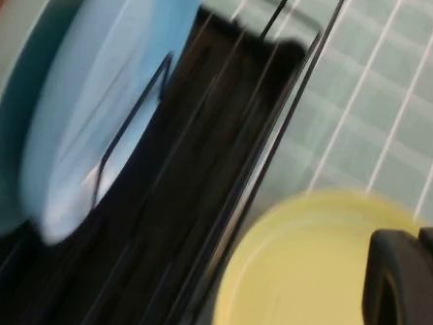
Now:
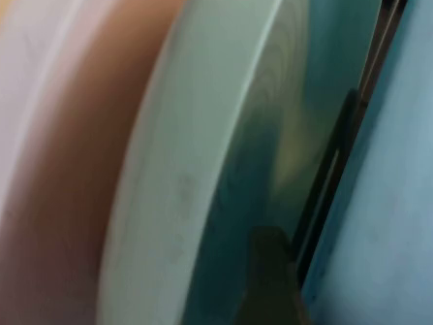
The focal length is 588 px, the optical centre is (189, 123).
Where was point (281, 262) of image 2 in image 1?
on the gripper
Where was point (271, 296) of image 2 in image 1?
on the gripper
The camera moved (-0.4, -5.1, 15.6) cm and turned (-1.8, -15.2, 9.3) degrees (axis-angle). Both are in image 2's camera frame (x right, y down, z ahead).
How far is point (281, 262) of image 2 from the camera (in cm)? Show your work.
Match in image 1: it moves with the camera, so can't triangulate
Depth ≈ 9.7 cm
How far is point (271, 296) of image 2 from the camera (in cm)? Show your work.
Match in image 1: it moves with the camera, so can't triangulate
Depth ≈ 8.7 cm
